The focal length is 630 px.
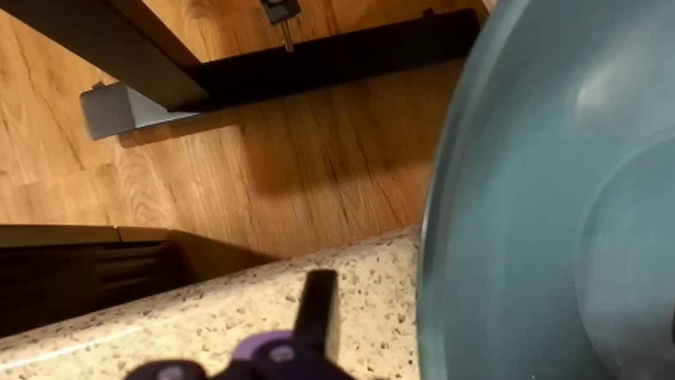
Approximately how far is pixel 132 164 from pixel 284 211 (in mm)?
272

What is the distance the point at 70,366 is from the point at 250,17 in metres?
0.93

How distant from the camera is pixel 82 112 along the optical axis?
3.708 ft

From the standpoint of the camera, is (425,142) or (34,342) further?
(425,142)

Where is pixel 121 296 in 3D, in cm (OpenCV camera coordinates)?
(-27.1, 13.7, 81.1)

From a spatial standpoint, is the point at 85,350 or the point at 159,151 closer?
the point at 85,350

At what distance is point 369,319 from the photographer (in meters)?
0.27

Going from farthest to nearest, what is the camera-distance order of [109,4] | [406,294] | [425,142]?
[425,142]
[109,4]
[406,294]

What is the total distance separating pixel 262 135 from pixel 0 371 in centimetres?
86.3

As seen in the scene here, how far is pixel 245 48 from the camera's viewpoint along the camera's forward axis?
1.12 m

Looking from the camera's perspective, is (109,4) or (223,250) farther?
(223,250)

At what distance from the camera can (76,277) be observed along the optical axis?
71.2 cm

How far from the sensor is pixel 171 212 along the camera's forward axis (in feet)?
3.66

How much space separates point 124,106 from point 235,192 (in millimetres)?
221

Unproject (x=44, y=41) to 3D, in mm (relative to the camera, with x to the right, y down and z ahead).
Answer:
(-495, -251, 1137)

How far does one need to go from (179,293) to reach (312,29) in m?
0.89

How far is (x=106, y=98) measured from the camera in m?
1.05

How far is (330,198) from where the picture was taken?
1108 millimetres

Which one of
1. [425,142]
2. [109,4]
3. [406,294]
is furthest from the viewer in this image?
[425,142]

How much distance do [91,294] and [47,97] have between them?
53.3cm

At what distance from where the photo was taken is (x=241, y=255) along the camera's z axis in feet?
3.63

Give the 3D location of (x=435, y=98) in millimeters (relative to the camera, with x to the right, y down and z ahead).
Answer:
(174, -162, 1110)

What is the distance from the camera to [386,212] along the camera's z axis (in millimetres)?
1103
